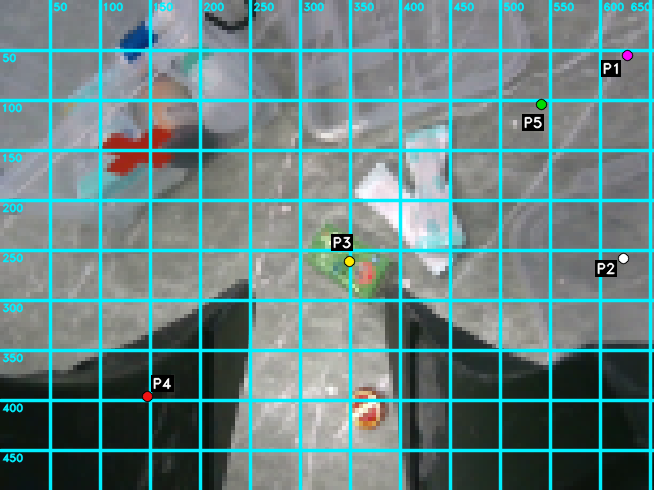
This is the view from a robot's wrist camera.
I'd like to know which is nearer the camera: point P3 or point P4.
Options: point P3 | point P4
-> point P4
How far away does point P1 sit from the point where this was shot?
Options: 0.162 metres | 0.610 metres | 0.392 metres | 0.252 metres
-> 0.252 metres
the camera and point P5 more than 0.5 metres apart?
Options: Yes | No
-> No
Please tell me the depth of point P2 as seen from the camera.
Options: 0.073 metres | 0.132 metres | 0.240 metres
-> 0.240 metres
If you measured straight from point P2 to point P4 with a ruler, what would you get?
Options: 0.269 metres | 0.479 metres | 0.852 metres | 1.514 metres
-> 0.269 metres
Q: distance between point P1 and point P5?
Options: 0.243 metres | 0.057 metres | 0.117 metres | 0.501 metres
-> 0.057 metres
